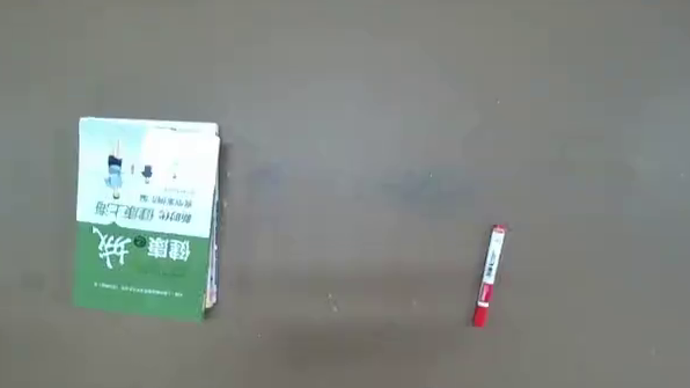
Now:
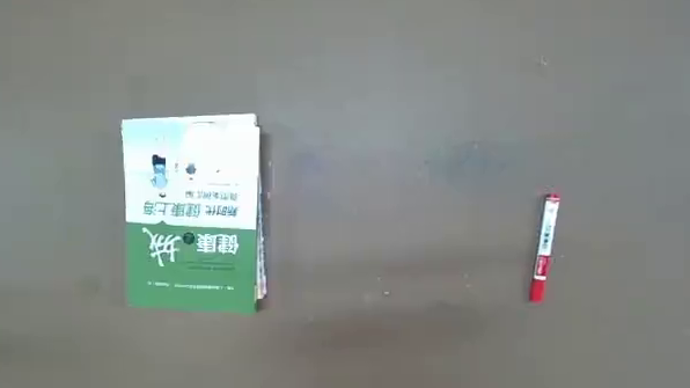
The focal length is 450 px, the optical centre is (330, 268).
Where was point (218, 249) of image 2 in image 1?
[169, 255]
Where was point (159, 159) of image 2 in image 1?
[115, 160]
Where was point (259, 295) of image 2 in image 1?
[208, 304]
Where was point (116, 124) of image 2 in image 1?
[73, 122]
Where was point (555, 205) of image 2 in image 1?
[500, 236]
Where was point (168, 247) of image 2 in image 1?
[118, 249]
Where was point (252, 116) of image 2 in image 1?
[215, 126]
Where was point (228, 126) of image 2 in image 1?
[189, 134]
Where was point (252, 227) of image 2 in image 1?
[206, 235]
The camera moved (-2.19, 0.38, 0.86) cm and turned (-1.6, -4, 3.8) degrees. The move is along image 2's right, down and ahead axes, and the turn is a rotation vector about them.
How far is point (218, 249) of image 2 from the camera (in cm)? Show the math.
Same point in image 1: (169, 255)
Lens distortion: small
With the camera's turn undone = (169, 255) rotated by (1.6, 4, -3.8) degrees = (203, 252)
Parallax in x = 203 - 218 = -15 px
Pixels from centre = 203 - 330 = -127 px
Depth = (focal length * move right - pixels from centre * move ahead) / parallax = (450 * (-2.19) - (-127) * 0.86) / (-15) = (-985.5 - (-109.22)) / (-15) = -876.28 / (-15) = 58.4 cm
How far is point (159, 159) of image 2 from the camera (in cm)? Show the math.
Same point in image 1: (115, 160)
Lens distortion: small
With the camera's turn undone = (115, 160) rotated by (1.6, 4, -3.8) degrees = (144, 163)
Parallax in x = 144 - 159 = -15 px
Pixels from centre = 144 - 330 = -186 px
Depth = (focal length * move right - pixels from centre * move ahead) / parallax = (450 * (-2.19) - (-186) * 0.86) / (-15) = (-985.5 - (-159.96)) / (-15) = -825.54 / (-15) = 55.0 cm
